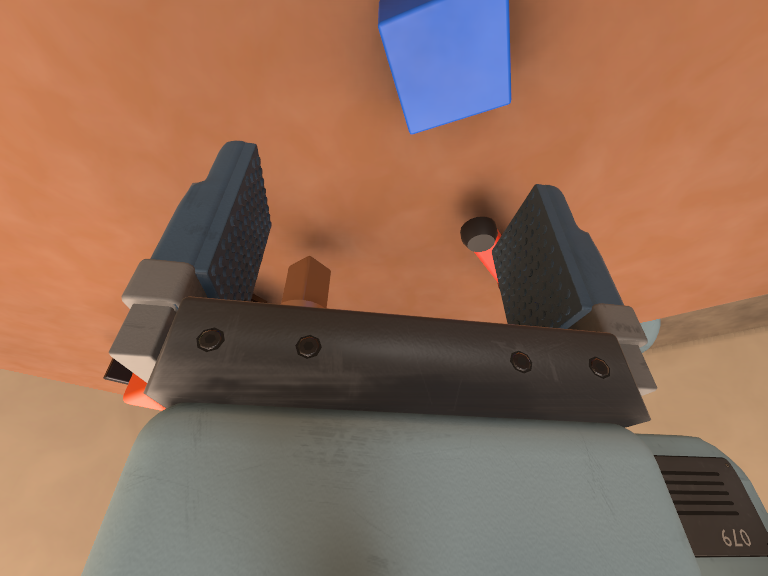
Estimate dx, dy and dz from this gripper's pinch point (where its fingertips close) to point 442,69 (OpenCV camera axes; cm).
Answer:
(2.7, -8.3, 4.6)

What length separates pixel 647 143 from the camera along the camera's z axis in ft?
0.80

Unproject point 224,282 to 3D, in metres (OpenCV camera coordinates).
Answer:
(-0.043, -0.001, 0.089)

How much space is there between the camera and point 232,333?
6.2 centimetres

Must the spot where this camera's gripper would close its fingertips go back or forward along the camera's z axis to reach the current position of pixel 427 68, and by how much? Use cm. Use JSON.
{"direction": "forward", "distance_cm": 4.6}

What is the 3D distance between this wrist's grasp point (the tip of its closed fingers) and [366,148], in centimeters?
14.1

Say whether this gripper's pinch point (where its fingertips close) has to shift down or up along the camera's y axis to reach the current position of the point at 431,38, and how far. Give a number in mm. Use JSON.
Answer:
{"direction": "up", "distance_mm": 90}

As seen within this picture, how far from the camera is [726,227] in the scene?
313mm

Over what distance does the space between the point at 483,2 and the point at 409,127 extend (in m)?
0.07

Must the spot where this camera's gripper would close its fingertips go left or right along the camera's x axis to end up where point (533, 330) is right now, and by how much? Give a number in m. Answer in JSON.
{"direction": "right", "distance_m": 0.029}

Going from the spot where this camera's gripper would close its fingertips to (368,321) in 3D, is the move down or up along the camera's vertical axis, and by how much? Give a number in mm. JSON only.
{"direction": "down", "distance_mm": 38}

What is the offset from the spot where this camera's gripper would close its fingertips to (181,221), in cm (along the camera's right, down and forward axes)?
(-5.4, 1.5, -4.4)

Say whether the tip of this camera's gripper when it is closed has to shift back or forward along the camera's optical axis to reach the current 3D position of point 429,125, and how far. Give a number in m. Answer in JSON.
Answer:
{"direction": "forward", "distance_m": 0.071}

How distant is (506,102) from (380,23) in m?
0.08

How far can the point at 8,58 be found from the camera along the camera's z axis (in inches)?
7.85

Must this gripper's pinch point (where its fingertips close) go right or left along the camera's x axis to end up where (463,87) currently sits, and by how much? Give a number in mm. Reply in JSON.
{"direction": "right", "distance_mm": 40}

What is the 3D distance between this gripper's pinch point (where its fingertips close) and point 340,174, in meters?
0.16

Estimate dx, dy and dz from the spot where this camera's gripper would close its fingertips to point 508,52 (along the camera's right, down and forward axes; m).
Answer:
(0.059, -0.087, 0.039)

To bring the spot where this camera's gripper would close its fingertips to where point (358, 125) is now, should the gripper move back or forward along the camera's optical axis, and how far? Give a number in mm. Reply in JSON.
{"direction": "forward", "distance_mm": 105}

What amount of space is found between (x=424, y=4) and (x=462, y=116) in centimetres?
5.8
